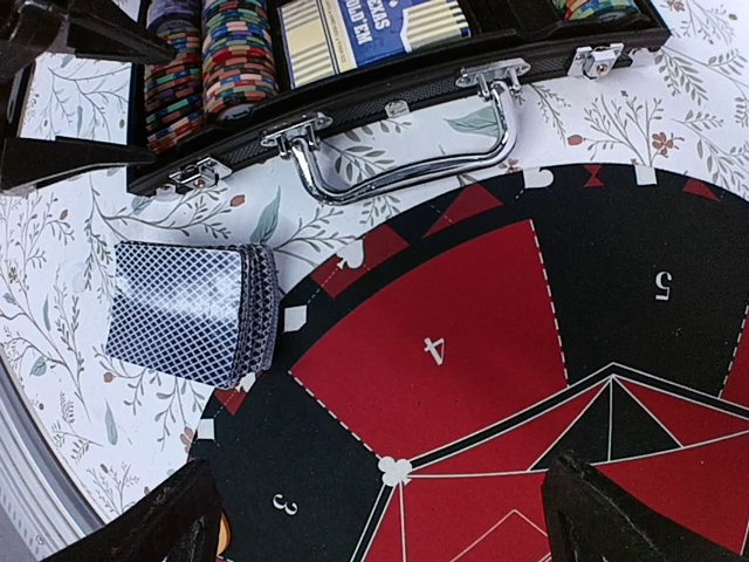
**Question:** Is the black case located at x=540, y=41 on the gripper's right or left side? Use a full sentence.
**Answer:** From the hand's current position, the black case is to the right.

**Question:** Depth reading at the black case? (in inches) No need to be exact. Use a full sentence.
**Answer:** The black case lies at roughly 6 in from the camera.

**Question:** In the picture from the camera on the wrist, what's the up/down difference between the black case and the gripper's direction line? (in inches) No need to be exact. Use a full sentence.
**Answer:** In tool coordinates, the vertical delta from the gripper's pointing axis to the black case is 5 in up.

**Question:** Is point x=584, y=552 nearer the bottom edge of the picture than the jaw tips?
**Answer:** Yes.

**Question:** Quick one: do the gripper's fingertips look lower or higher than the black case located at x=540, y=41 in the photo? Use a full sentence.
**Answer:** In the photo, the gripper's fingertips appear lower than the black case located at x=540, y=41.

